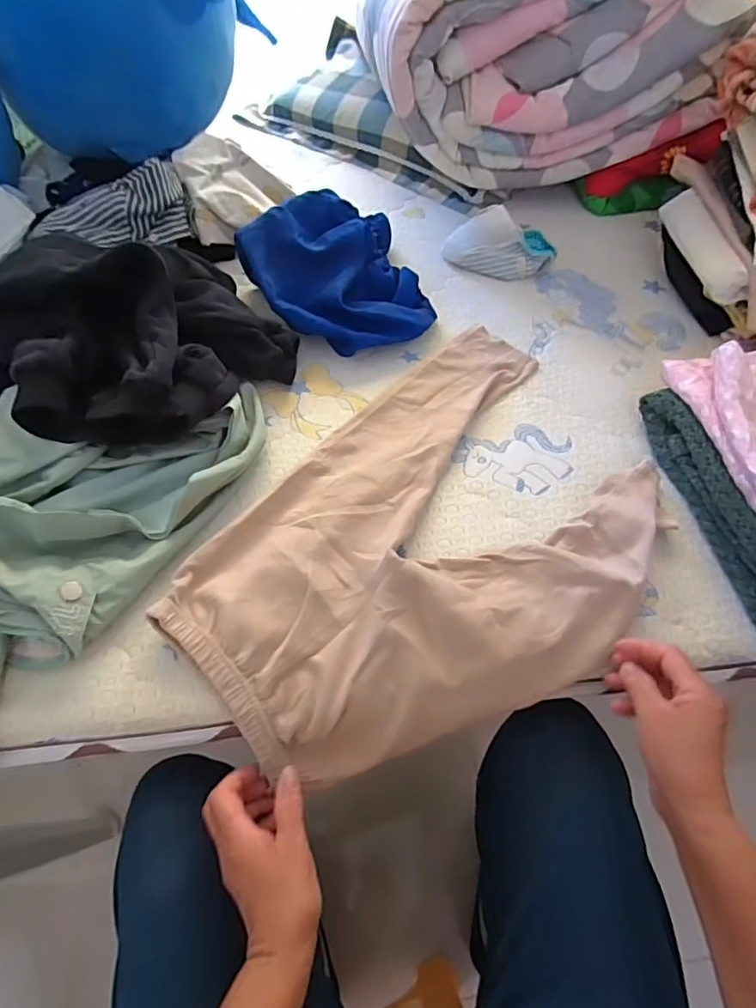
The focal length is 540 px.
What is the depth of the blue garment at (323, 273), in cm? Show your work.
Opposite edges: (301, 194), (380, 347)
Physical size ≈ 22.6 cm
Apparent size = sqrt((380 - 301)^2 + (347 - 194)^2) = 172 px
Depth = focal length * physical size / apparent size = 540 * 22.6 / 172 = 71.0 cm
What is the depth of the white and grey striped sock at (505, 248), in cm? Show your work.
Opposite edges: (461, 224), (535, 275)
Physical size ≈ 12.9 cm
Apparent size = sqrt((535 - 461)^2 + (275 - 224)^2) = 90 px
Depth = focal length * physical size / apparent size = 540 * 12.9 / 90 = 77.4 cm
